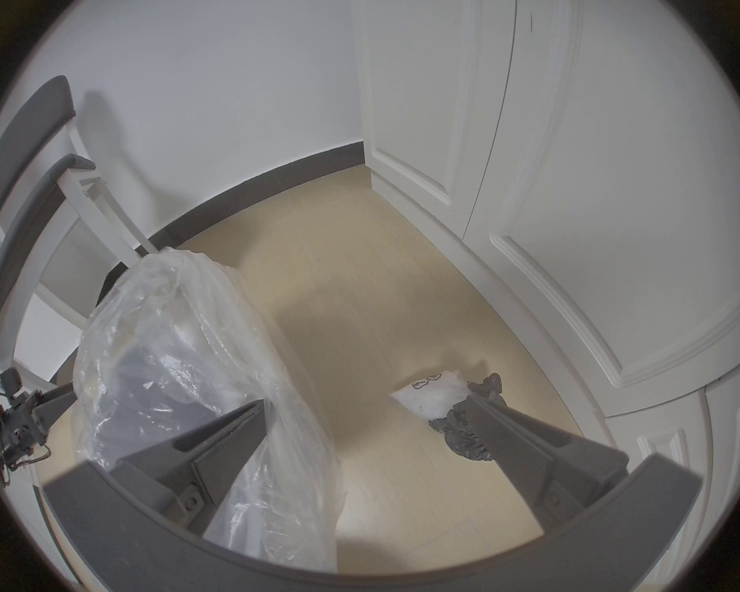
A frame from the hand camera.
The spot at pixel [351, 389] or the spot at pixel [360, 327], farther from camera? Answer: the spot at pixel [360, 327]
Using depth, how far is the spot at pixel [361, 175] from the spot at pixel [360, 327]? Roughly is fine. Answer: ~596 mm
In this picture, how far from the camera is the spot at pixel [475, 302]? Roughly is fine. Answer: ~397 mm
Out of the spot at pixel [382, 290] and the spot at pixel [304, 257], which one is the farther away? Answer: the spot at pixel [304, 257]
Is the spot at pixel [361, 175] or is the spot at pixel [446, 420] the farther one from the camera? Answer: the spot at pixel [361, 175]
